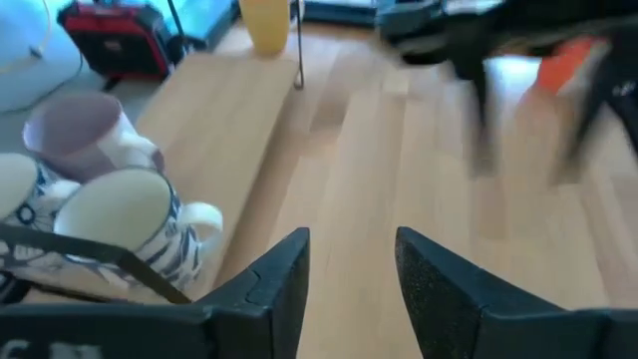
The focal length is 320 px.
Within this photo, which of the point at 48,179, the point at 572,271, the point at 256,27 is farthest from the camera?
the point at 256,27

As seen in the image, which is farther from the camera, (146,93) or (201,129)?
(146,93)

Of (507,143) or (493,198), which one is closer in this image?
(493,198)

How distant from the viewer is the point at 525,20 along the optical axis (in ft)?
0.582

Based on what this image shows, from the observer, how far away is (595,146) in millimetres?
475

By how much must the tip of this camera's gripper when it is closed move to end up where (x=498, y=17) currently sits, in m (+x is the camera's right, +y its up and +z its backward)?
(0.090, 0.113, -0.072)

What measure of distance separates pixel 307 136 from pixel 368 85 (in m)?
0.160

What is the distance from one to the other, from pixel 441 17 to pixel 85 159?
1.064ft

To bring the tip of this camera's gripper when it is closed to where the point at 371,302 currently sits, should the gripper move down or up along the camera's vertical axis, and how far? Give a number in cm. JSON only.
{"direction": "down", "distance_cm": 10.9}

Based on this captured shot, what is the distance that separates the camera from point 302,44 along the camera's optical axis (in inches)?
25.27

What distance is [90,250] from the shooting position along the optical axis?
186 mm

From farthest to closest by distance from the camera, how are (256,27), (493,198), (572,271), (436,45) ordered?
1. (256,27)
2. (493,198)
3. (572,271)
4. (436,45)

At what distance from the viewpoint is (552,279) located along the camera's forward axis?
0.356m

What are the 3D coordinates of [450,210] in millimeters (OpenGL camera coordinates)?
(163, -36, -410)

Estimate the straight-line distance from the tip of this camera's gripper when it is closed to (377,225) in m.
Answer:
0.297

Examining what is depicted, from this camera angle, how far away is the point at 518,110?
1.715ft

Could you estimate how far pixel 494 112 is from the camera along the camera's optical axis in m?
0.519

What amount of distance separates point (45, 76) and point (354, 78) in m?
2.326

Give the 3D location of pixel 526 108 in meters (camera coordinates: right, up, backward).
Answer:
(0.337, 0.123, -0.526)

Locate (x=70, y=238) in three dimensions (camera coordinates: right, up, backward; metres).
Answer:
(-0.150, -0.033, -0.190)

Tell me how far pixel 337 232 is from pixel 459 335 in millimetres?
329

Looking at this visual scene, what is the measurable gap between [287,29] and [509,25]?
492 millimetres

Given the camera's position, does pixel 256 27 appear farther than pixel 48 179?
Yes

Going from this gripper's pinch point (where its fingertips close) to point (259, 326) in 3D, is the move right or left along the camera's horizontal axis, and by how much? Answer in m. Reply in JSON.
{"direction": "left", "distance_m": 0.020}

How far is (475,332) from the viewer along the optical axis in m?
0.060

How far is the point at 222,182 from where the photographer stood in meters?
0.386

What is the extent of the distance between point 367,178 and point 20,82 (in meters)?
2.503
